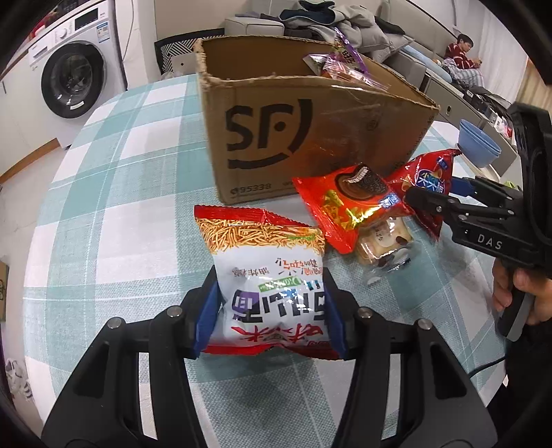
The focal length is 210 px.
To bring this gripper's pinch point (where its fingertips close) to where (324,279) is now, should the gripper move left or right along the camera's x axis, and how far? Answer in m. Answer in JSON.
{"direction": "right", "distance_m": 0.030}

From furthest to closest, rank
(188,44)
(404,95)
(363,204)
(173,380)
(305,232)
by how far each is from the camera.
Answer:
(188,44), (404,95), (363,204), (305,232), (173,380)

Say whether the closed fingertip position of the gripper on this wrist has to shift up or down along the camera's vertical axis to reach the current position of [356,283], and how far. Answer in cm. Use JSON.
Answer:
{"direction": "down", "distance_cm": 2.3}

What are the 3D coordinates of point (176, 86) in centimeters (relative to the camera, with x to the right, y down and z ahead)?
(-20.9, -29.2, 37.7)

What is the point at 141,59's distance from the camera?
868mm

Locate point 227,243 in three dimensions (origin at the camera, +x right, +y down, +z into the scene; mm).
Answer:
(-22, 14, 110)

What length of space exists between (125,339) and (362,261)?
17.9cm

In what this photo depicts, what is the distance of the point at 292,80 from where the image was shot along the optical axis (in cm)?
10.8

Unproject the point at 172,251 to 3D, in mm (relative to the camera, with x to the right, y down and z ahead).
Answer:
(-86, 31, 172)

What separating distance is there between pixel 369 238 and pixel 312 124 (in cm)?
10.6

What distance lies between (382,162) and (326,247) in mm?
115

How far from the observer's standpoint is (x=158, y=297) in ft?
0.482

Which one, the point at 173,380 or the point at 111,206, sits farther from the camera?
the point at 111,206

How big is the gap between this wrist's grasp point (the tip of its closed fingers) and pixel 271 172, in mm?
84

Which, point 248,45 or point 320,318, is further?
point 248,45

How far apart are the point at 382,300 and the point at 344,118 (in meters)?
0.157

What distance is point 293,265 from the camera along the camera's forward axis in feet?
0.364

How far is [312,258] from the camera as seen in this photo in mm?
116

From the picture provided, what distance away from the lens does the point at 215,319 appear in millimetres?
92

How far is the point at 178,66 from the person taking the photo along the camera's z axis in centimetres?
150.4

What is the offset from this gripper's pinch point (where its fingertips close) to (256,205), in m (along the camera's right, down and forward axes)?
(-0.013, -0.046, 0.075)

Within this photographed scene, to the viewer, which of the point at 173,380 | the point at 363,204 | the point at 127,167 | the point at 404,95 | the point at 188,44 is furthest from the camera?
the point at 188,44

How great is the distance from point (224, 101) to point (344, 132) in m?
0.097

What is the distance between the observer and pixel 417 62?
110.3 centimetres

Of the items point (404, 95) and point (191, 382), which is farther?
point (404, 95)

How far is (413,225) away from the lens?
0.210 meters

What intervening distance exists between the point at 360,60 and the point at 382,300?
10.98 inches
